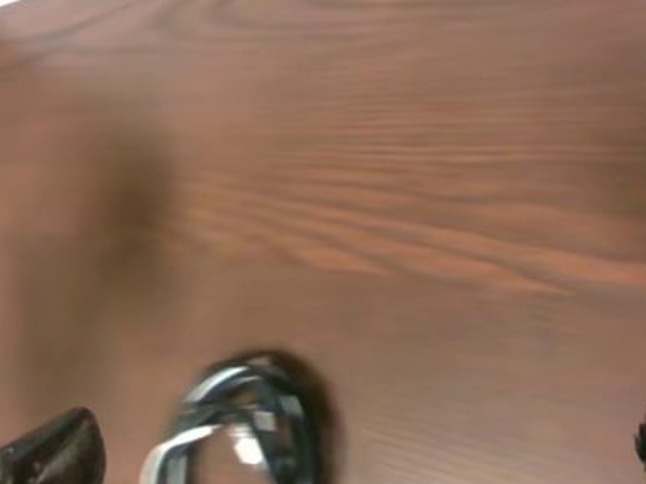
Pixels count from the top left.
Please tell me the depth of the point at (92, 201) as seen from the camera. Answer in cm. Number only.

52.6

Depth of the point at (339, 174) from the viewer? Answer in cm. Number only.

38.1

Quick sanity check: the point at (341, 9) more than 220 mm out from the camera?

yes

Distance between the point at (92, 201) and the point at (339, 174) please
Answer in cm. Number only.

27.1

